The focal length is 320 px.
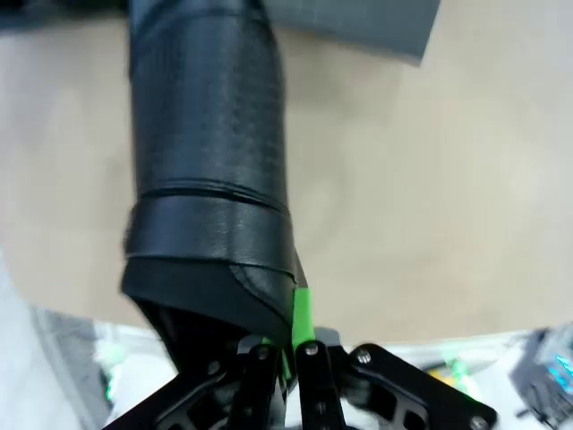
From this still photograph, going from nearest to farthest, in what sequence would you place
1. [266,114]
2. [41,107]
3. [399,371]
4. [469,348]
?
[399,371] → [266,114] → [41,107] → [469,348]

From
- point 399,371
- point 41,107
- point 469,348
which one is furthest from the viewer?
point 469,348

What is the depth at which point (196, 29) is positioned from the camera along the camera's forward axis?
104 millimetres

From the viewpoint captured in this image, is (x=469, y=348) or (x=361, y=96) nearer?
(x=361, y=96)

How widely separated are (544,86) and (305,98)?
0.33m

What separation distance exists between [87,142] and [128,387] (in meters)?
0.47

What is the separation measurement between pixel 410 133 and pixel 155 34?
290mm

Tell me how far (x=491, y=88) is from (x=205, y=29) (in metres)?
0.35

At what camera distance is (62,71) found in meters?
0.27

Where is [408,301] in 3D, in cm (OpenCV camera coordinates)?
(16.4, 11.1, 41.8)

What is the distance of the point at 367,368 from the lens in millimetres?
94

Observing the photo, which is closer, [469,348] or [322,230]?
[322,230]

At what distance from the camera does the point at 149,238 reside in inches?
3.78

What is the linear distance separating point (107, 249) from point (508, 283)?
574 mm

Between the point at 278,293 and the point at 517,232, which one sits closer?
the point at 278,293

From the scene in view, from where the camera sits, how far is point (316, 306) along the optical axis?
40.8 centimetres

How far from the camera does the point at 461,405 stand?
72 mm

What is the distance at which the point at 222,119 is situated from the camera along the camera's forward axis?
104 mm

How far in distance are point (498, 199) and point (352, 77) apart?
0.818ft

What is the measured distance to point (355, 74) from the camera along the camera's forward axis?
302 mm

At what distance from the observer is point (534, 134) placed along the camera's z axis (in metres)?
0.33

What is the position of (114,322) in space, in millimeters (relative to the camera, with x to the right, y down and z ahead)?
(-248, 143, 400)

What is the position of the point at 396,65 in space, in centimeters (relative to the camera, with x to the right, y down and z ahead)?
(11.1, -16.0, 30.0)
